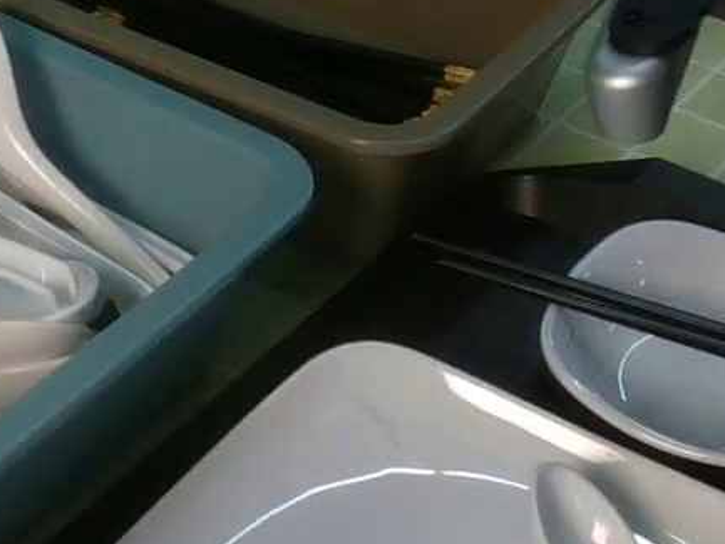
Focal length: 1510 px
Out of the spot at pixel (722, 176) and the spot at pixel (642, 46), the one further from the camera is the spot at pixel (722, 176).
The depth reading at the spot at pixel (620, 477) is 21 inches.
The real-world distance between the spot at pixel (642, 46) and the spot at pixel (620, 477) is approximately 7 inches.
